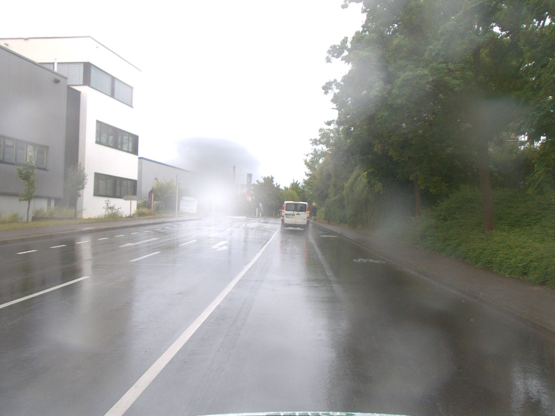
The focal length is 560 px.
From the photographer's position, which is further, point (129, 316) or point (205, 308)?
point (205, 308)

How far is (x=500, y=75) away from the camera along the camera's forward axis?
710 inches

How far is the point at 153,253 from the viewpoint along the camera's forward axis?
16.5m

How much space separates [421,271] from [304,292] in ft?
17.4

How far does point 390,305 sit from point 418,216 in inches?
644

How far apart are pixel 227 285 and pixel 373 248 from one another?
12.1 metres

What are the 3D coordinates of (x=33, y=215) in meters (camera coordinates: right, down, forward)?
(-12.77, 0.39, 29.41)

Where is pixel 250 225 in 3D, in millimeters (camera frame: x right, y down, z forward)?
(-1991, 1188, 40966)

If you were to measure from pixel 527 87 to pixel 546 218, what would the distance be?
6.38m

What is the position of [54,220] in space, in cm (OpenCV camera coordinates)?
(-1217, 63, 3062)

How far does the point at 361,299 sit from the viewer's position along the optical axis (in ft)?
32.0

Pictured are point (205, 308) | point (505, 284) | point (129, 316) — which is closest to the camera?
point (129, 316)

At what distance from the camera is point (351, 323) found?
781cm

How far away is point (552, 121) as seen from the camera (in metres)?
10.2

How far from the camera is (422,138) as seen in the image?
19421 mm

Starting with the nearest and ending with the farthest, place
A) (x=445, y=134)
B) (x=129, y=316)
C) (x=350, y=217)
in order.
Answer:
(x=129, y=316), (x=445, y=134), (x=350, y=217)

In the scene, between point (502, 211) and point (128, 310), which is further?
point (502, 211)

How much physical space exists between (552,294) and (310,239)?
25413mm

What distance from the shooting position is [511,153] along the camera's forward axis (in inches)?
822

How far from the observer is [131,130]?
47.5 m

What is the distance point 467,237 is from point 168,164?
5824 cm

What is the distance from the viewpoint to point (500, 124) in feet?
52.3

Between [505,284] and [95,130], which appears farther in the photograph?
[95,130]
